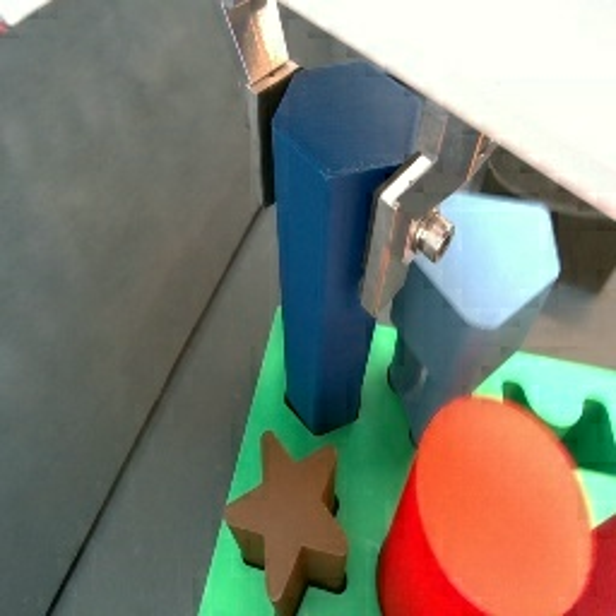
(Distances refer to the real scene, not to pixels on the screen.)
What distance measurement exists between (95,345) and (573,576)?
11.19 inches

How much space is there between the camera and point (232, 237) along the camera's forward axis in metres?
0.369

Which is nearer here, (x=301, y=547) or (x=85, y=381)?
(x=301, y=547)

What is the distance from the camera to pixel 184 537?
0.830 ft

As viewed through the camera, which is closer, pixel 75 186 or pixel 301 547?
pixel 301 547

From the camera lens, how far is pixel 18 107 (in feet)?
0.865

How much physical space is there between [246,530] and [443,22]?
150mm

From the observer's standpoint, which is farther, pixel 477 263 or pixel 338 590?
pixel 338 590

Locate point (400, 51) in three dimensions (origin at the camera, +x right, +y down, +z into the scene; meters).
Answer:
(0.020, -0.040, 0.076)

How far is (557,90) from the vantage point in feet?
0.199

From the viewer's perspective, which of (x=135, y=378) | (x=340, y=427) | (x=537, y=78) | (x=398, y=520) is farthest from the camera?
(x=135, y=378)

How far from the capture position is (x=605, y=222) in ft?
0.968

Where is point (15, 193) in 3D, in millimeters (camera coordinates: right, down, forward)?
(-194, -60, 254)

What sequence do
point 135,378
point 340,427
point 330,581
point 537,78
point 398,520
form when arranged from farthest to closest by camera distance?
point 135,378 → point 340,427 → point 330,581 → point 398,520 → point 537,78

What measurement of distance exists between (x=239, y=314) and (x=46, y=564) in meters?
0.190

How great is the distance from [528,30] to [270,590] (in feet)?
0.503

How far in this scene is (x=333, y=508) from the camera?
0.694ft

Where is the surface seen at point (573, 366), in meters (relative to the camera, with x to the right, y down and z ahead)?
(0.179, 0.028, 0.244)

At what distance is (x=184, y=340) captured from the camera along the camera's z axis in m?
0.321

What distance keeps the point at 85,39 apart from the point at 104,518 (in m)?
0.280

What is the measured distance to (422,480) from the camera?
0.114 metres

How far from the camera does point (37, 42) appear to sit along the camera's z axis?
279 mm

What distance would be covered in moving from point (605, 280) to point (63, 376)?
436 mm
